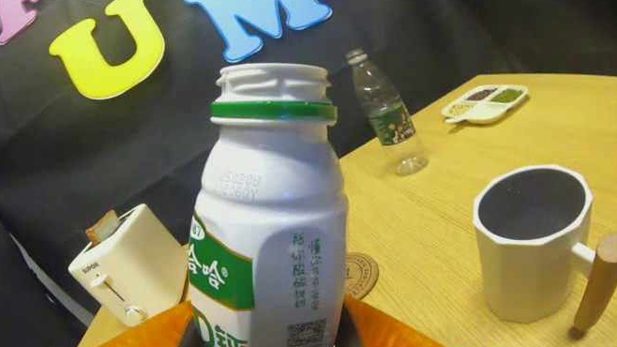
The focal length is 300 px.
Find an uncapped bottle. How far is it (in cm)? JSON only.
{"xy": [268, 241], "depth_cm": 7.9}
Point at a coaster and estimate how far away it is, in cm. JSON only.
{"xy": [362, 275], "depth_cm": 28.6}
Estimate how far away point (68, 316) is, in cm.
64.2
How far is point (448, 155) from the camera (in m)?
0.420
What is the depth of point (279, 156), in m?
0.083
